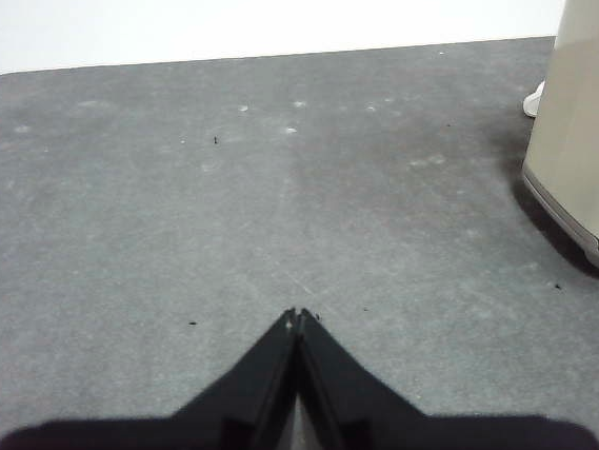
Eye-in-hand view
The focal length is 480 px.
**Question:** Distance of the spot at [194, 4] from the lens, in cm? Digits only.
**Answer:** 65.1

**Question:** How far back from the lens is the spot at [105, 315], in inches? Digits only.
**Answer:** 11.0

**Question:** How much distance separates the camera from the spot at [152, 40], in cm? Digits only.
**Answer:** 67.0

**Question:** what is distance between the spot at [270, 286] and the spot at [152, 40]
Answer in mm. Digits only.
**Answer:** 512

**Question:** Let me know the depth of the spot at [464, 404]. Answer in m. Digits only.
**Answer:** 0.226

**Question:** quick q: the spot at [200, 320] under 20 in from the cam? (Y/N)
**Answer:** Y

